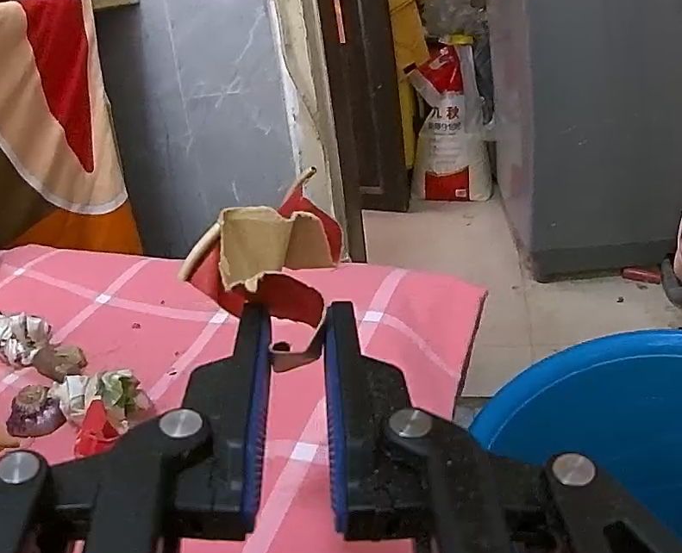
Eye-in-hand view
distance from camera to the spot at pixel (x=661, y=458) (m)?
That's 0.385m.

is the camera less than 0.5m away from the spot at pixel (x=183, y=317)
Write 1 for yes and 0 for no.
1

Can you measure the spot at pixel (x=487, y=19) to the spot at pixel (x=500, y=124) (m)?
approx 0.303m

